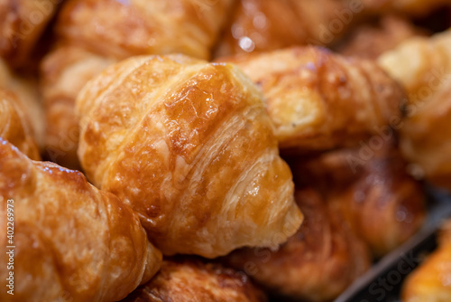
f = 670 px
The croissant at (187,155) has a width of 63 millimetres.
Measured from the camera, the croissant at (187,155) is 233 millimetres away.
